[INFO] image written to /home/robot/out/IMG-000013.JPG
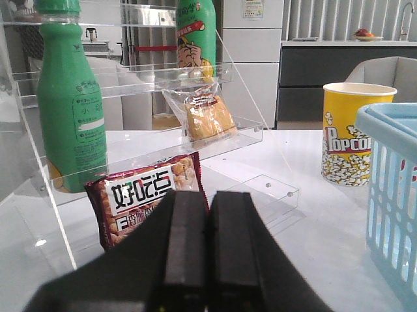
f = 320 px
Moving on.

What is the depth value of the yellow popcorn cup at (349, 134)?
562 millimeters, roughly.
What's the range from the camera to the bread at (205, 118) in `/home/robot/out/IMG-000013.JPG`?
478 millimeters from the camera.
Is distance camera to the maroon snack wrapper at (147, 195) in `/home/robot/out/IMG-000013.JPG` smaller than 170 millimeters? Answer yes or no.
no
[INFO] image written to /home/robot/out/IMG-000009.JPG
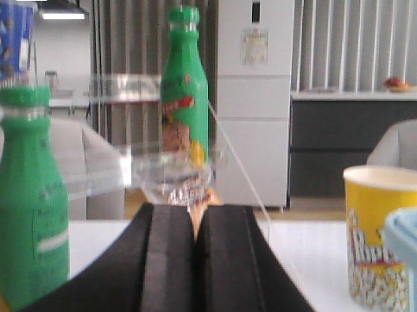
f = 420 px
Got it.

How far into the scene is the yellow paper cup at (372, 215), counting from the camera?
Estimated at 582 millimeters.
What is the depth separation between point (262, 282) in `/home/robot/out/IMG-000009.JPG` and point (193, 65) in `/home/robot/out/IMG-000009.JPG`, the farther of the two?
Looks like 465 millimeters.
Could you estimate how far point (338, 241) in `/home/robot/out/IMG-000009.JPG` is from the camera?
I'd say 846 millimeters.
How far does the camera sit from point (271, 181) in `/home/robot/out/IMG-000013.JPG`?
622 millimeters or so.
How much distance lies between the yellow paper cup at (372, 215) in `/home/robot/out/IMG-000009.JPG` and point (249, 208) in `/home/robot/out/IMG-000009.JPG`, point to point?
Roughly 516 millimeters in a straight line.
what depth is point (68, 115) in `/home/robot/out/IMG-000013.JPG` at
It's roughly 334 millimeters from the lens.
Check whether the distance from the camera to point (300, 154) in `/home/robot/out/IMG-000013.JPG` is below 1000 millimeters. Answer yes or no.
yes
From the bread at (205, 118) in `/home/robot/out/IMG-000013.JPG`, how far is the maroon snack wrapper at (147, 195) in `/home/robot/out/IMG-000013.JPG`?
About 168 millimeters.
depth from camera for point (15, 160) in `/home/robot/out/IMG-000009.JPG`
357 millimeters, roughly.
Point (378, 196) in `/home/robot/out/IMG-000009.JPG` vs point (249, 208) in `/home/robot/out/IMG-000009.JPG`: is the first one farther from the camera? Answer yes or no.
yes
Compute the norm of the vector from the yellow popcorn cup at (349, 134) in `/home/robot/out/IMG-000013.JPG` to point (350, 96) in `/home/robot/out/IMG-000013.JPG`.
I get 68 millimeters.
